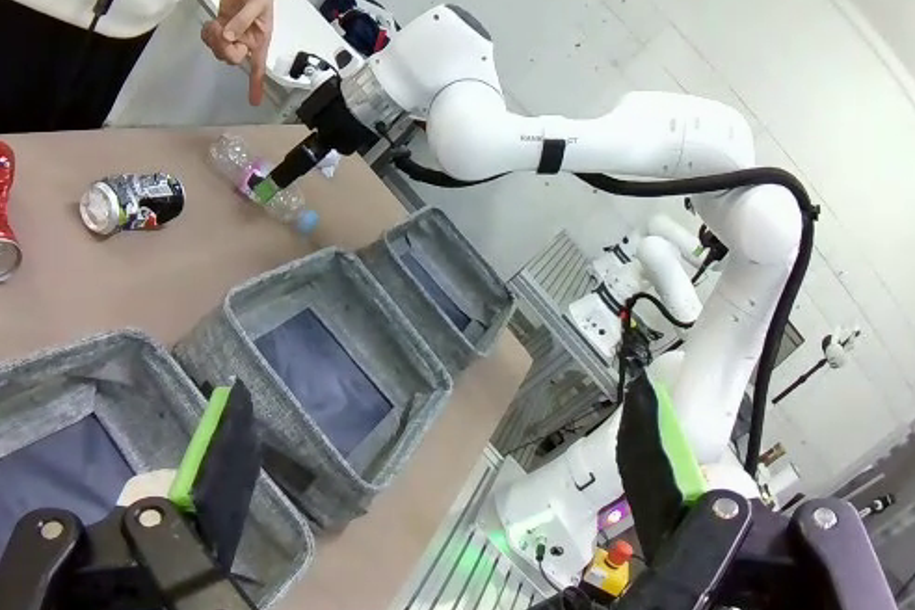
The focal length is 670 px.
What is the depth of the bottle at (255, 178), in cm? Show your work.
Actual size ≈ 18.0 cm
Edges: (215, 141), (310, 230)
Size in the image = √((310 − 215)² + (230 − 141)²) = 130 px
Distance = focal length × actual size / size in the image = 670 × 18.0 / 130 = 92.8 cm
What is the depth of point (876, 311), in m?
3.106
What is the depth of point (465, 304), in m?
1.136
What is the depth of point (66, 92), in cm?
77.1
